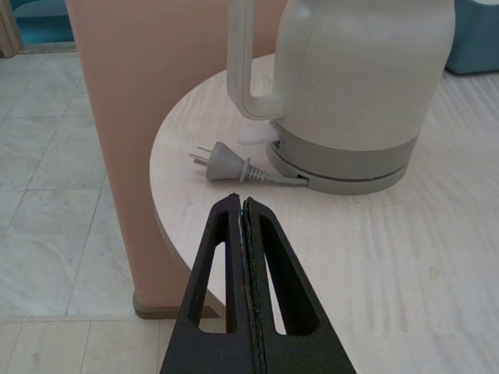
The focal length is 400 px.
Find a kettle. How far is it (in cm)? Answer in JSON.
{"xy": [363, 48], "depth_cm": 27.9}
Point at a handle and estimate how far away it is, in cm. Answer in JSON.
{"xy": [261, 108], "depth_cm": 33.3}
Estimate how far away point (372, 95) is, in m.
0.297
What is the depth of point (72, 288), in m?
1.171
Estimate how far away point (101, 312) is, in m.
1.109
